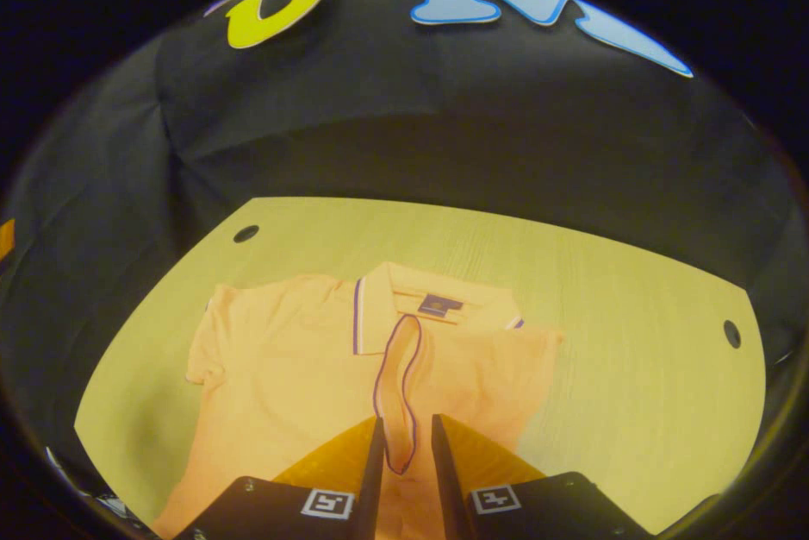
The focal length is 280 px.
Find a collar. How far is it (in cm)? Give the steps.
Location: (391, 284)
Endpoints: (353, 313), (493, 287)
Size in pixels = √((493 − 353)² + (313 − 287)²) = 142 px
Real size ≈ 14.5 cm
Distance = focal length × real size / size in pixels = 280 × 14.5 / 142 = 28.6 cm
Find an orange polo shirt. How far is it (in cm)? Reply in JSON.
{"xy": [407, 344], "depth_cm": 21.6}
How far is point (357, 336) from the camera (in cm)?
25.6
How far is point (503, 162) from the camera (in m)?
0.312
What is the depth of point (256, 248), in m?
0.399
